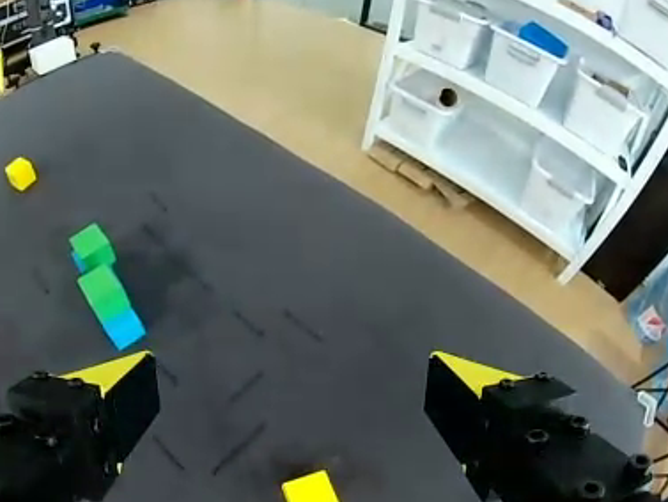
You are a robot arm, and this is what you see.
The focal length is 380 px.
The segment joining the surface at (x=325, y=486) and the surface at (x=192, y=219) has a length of 0.30 meters.
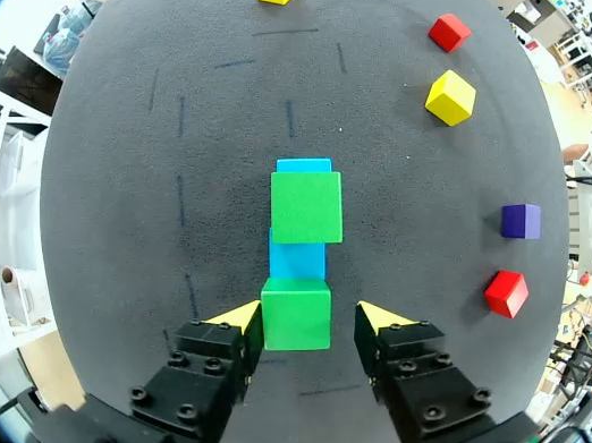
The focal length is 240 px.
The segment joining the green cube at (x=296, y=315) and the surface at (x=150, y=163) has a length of 0.15 meters.
